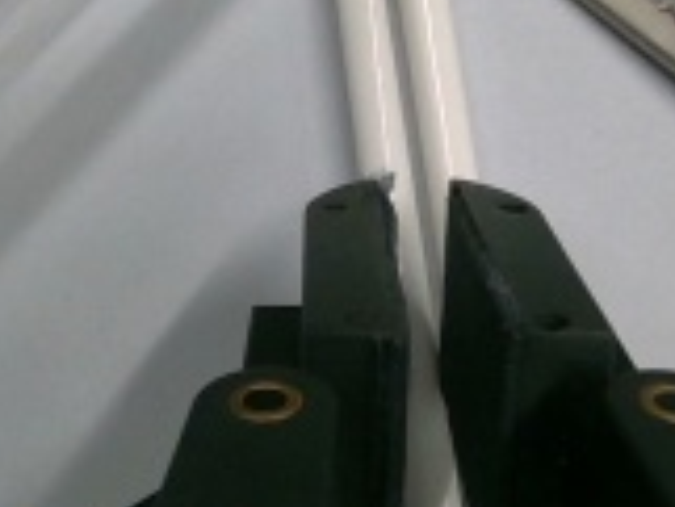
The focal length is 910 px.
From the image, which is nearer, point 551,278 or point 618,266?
point 551,278

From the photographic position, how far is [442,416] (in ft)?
0.312

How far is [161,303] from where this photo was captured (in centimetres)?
11.7

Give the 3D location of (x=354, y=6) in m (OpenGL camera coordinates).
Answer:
(0.002, 0.036, -0.131)

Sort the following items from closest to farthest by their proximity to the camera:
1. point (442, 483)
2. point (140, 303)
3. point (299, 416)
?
point (299, 416) → point (442, 483) → point (140, 303)

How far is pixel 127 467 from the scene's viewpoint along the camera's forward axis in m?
0.108

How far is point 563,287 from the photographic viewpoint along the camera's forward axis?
3.13 inches

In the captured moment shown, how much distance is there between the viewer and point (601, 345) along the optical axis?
0.240 ft

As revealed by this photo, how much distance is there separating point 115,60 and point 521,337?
0.084m

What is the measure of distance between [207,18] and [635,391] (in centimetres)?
9.3

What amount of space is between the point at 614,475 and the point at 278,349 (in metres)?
0.031

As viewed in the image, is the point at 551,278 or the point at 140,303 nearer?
the point at 551,278

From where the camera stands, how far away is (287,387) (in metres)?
0.070

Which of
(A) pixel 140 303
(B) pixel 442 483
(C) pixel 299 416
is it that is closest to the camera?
(C) pixel 299 416

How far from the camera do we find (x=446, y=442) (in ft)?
0.308

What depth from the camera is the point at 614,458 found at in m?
0.066

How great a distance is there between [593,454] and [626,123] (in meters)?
0.080

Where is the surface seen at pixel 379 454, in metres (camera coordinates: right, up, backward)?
(0.003, -0.017, -0.077)

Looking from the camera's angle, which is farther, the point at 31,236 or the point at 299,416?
the point at 31,236

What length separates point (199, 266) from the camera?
0.120 metres

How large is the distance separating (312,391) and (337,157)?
2.21 inches

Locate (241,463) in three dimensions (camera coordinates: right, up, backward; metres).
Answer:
(-0.007, -0.014, -0.062)

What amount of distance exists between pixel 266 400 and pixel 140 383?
47 mm
